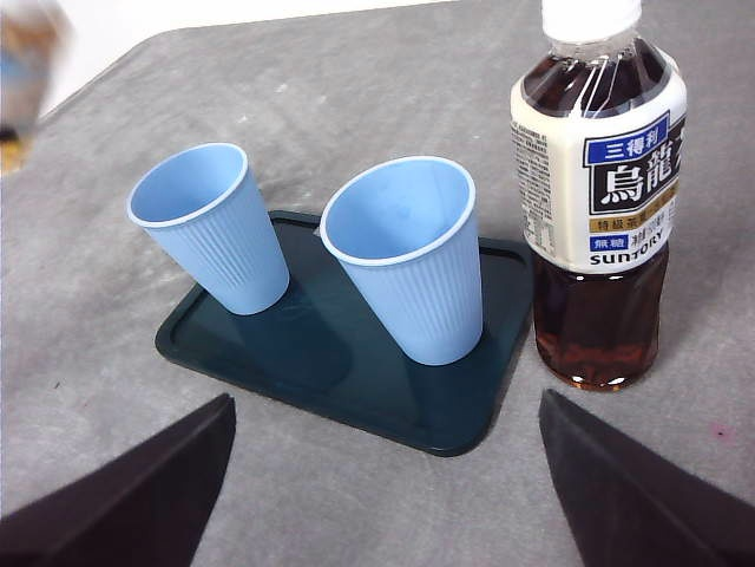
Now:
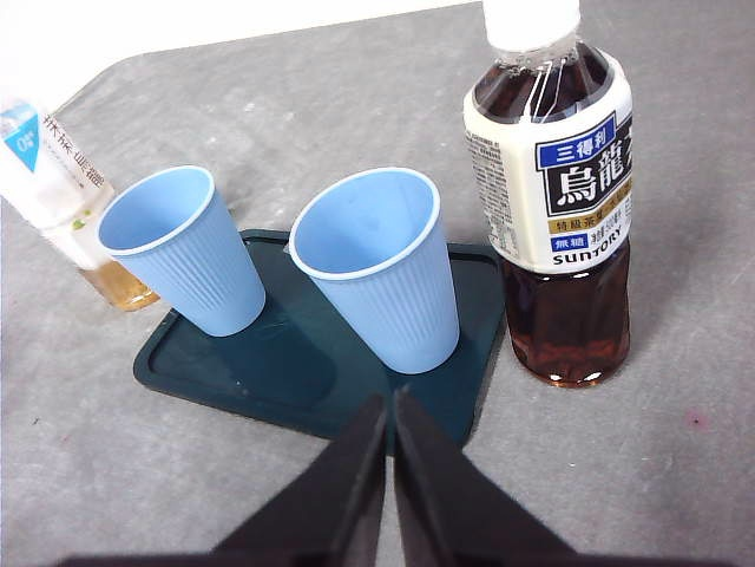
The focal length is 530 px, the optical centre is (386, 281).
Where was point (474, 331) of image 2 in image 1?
[497, 327]
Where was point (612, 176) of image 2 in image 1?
[660, 178]
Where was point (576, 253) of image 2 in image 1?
[614, 254]
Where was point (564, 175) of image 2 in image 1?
[611, 173]
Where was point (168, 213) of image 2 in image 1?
[200, 188]
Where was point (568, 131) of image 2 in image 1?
[619, 128]
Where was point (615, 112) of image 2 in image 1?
[669, 112]
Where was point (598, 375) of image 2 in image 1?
[622, 380]
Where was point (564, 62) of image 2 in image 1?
[621, 57]
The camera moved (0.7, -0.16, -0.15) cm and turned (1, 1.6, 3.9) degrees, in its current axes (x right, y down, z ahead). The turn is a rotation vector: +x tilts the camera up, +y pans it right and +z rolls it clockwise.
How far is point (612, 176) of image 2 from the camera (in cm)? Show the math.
Same point in image 1: (660, 178)
Lens distortion: small
Without the rotation = (660, 178) rotated by (-1, -1.6, -3.9) degrees = (633, 171)
Shift in x = 633 − 612 = 21 px
Pixels from centre = 633 − 386 = 247 px
Depth = (focal length × move right − pixels from centre × move ahead) / shift = (530 × 0.7 − 247 × (-0.15)) / 21 = (371 − (-37.05)) / 21 = 408.05 / 21 = 19.4 cm
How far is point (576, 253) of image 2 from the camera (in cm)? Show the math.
Same point in image 1: (614, 254)
Lens distortion: small
Without the rotation = (614, 254) rotated by (-1, -1.6, -3.9) degrees = (594, 249)
Shift in x = 594 − 576 = 18 px
Pixels from centre = 594 − 386 = 208 px
Depth = (focal length × move right − pixels from centre × move ahead) / shift = (530 × 0.7 − 208 × (-0.15)) / 18 = (371 − (-31.2)) / 18 = 402.2 / 18 = 22.3 cm
